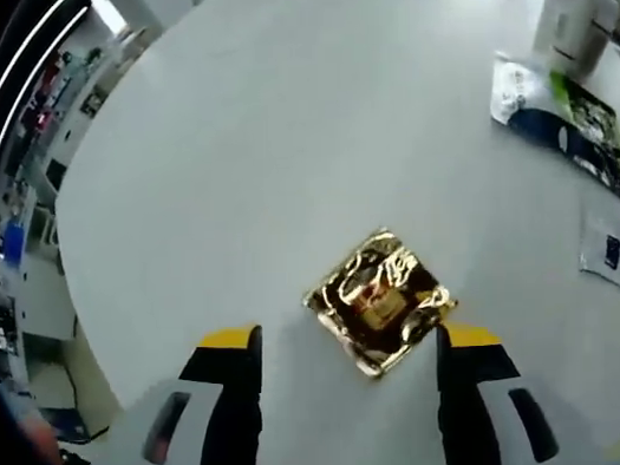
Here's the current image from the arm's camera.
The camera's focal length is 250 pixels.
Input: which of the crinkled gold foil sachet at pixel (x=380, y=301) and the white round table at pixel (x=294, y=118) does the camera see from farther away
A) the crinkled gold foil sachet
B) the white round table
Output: B)
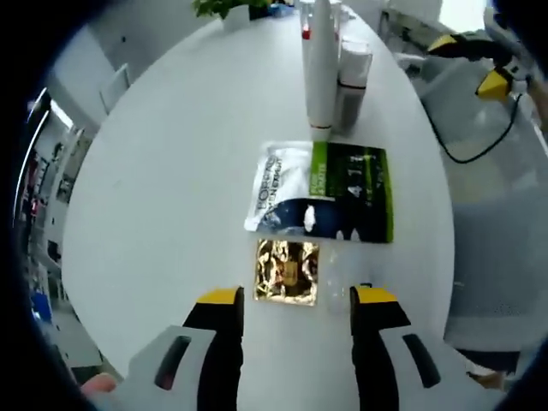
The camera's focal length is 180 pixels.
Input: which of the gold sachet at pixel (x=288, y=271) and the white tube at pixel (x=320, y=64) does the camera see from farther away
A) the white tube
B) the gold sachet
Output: B)
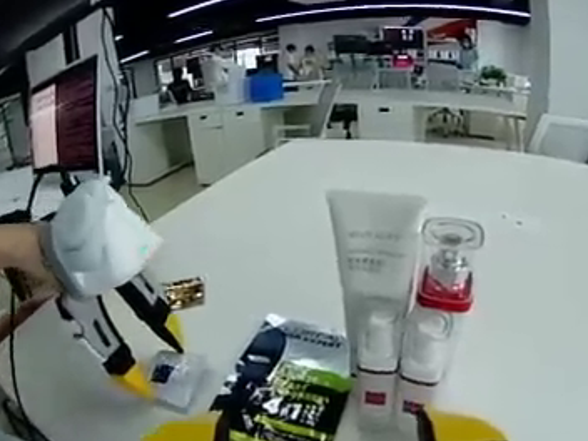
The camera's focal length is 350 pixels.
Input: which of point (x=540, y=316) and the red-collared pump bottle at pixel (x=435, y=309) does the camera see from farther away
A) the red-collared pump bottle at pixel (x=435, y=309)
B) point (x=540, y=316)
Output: B)
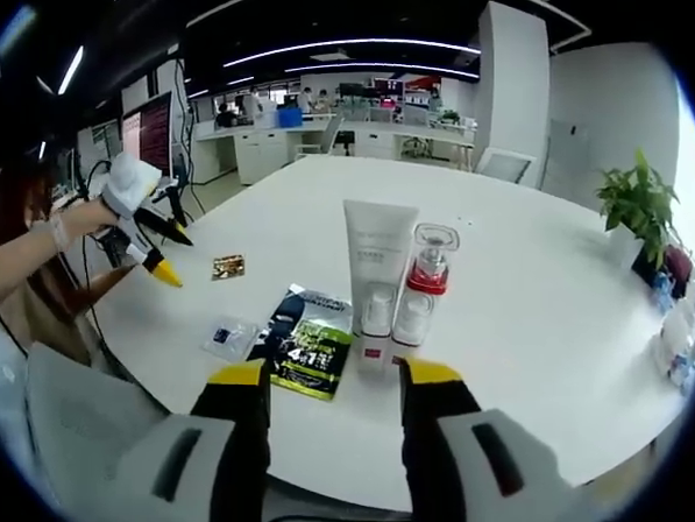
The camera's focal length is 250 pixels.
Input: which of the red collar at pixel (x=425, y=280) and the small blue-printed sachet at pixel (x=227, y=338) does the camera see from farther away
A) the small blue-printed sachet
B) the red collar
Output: A)
